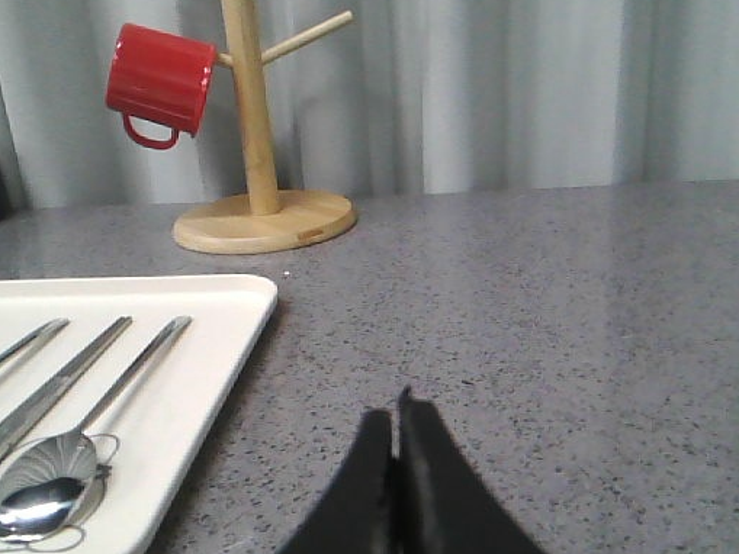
Now determine: the point at (353, 332) or the point at (336, 90), which is farther from the camera?
The point at (336, 90).
Check which of the point at (219, 511) and the point at (82, 405) is farther from the camera.
The point at (82, 405).
Which is the far one, the point at (503, 41) or the point at (733, 367)?
The point at (503, 41).
how far away is the point at (667, 327) from the camera in this shot
[centimetres]
Approx. 38.1 centimeters.
I want to know how far the point at (733, 367) is from the point at (503, 41). [centimetres]
Approx. 38.4 centimeters.
